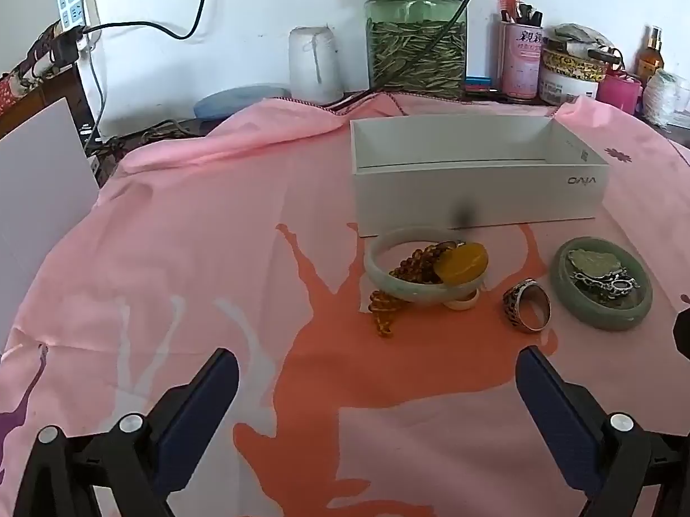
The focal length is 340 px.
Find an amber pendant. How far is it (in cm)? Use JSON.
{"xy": [461, 262], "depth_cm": 16.0}
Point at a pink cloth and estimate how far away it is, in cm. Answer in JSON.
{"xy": [209, 237], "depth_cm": 23.5}
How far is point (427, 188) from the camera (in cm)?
20.3
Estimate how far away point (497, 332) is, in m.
0.16
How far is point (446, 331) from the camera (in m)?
0.17
